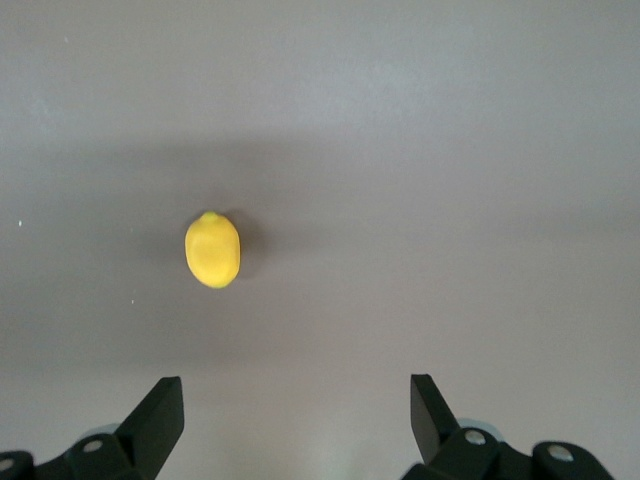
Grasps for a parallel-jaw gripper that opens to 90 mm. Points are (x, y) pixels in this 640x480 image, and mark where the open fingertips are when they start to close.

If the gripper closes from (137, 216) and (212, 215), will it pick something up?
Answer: No

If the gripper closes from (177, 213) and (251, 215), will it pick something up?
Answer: No

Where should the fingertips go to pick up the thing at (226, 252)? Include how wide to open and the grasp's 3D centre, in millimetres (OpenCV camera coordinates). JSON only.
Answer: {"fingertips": [[182, 248], [249, 247]], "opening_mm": 80, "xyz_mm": [-126, 8, 457]}

